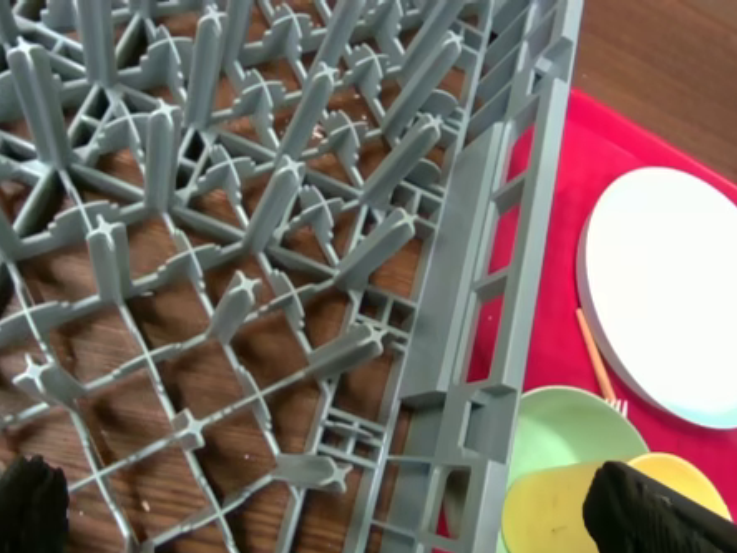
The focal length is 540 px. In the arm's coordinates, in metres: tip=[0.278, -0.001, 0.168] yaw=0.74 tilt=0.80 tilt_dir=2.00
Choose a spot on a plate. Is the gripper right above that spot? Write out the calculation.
Plate: pixel (686, 299)
Where the gripper would land: (213, 472)
Offset right in the image ≈ 0.324 m
Offset up in the image ≈ 0.119 m
Image right, in the arm's axes = (cos(yaw), sin(yaw)) = (cos(0.74), sin(0.74)) = (0.738, 0.674)
Image up, in the arm's axes = (-sin(yaw), cos(yaw)) = (-0.674, 0.738)
Move = offset right * image right + offset up * image up = 0.324 * (0.738, 0.674) + 0.119 * (-0.674, 0.738) = (0.159, 0.306) m
New position = tip + move = (0.278, -0.001) + (0.159, 0.306) = (0.437, 0.305) m
Length of the move = sqrt(0.159^2 + 0.306^2) = 0.345 m
Lined up (within 0.02 m)? 0.345 >= 0.02, so no
